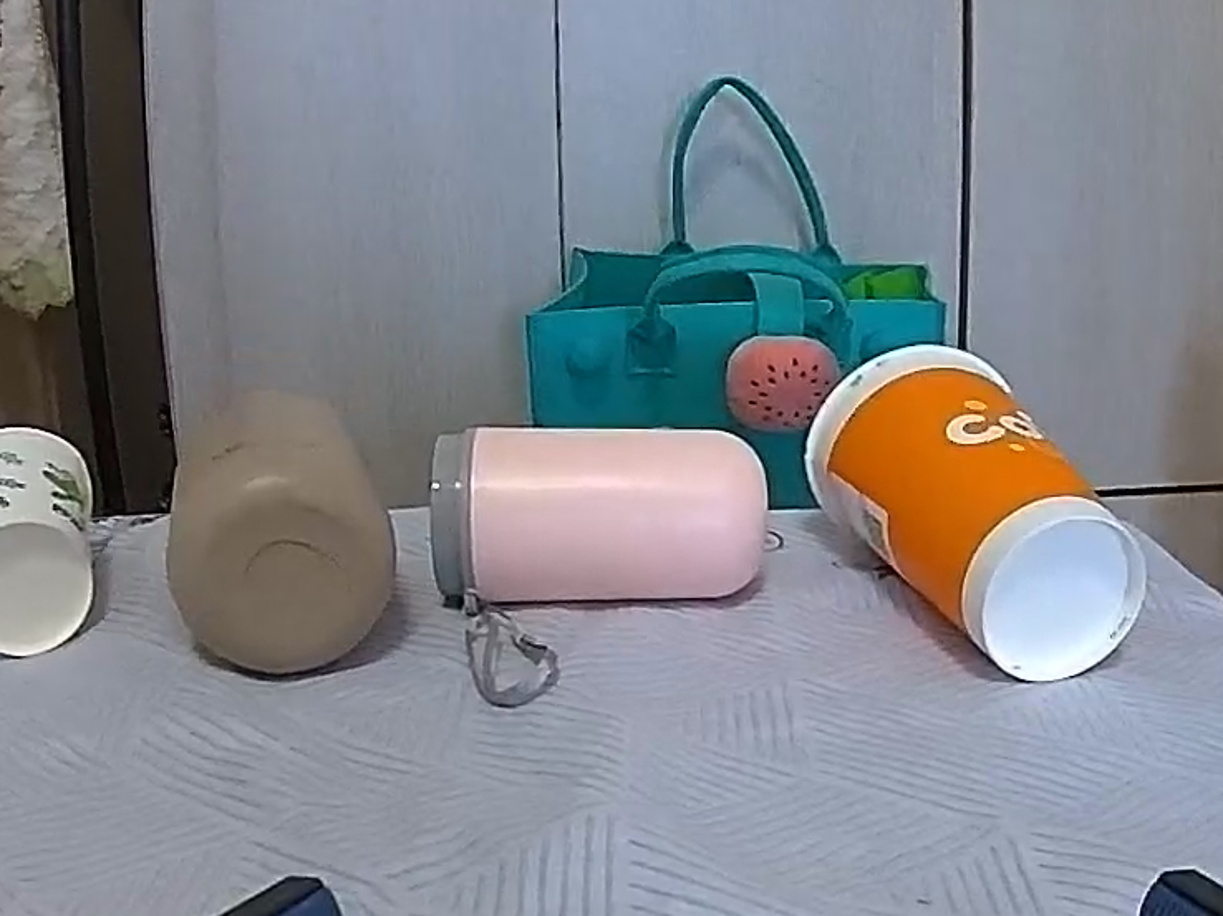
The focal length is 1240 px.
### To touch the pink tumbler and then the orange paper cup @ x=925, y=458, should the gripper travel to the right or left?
right

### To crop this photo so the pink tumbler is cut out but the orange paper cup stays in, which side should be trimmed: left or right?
left

